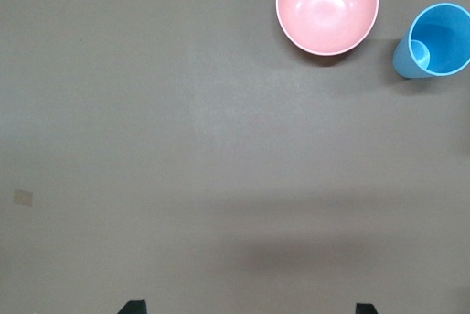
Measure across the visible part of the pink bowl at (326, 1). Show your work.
Real span: about 13.6 cm
Edges: (276, 8), (378, 8)
Span in the image = 378 - 276 = 102 px
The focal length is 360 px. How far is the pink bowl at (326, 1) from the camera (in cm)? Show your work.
Distance from the camera = focal length * real span / span in the image = 360 * 13.6 / 102 = 48.0 cm
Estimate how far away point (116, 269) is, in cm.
56.7
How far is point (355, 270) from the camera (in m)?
0.560
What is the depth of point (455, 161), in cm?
53.7
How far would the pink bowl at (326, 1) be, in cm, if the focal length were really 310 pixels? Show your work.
Distance from the camera = focal length * real span / span in the image = 310 * 13.6 / 102 = 41.3 cm
